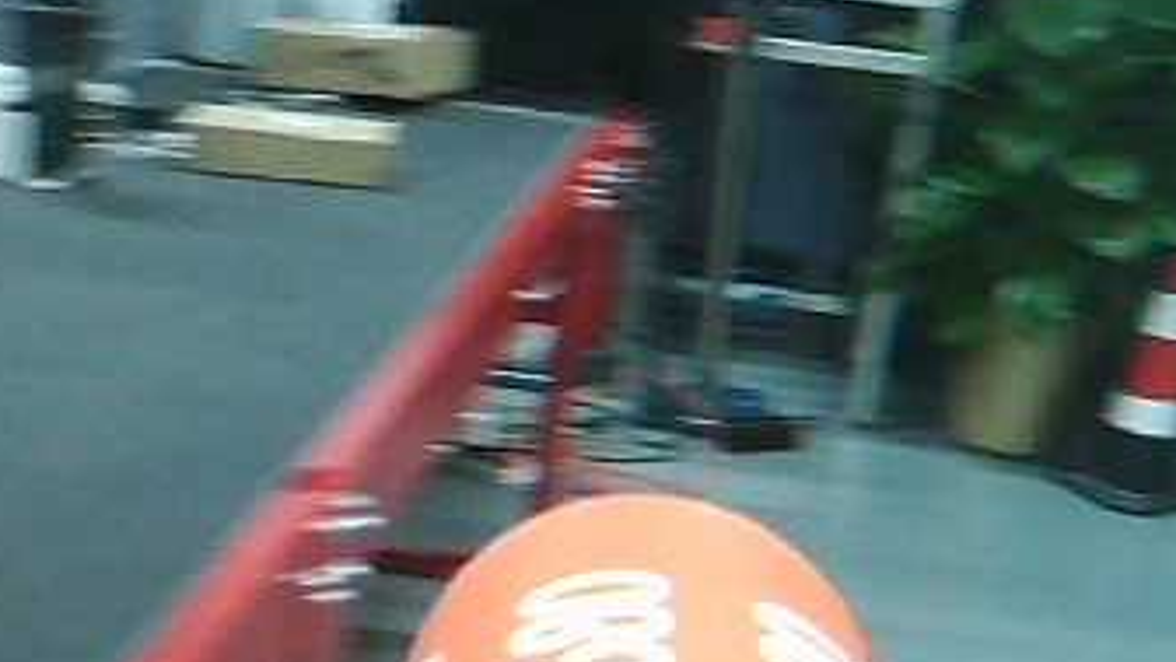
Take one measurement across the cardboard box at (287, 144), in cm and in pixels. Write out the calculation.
Physical span ≈ 23.6 cm
Edges: (199, 135), (397, 156)
Span in pixels = sqrt((397 - 199)^2 + (156 - 135)^2) = 199 px
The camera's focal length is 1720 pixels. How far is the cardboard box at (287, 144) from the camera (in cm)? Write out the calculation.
Distance from the camera = focal length * physical span / span in pixels = 1720 * 23.6 / 199 = 204.0 cm
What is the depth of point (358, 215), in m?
1.872
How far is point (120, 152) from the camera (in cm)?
209.9
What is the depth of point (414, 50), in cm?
249.3
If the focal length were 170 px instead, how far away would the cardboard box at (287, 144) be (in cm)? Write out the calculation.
Distance from the camera = focal length * physical span / span in pixels = 170 * 23.6 / 199 = 20.2 cm
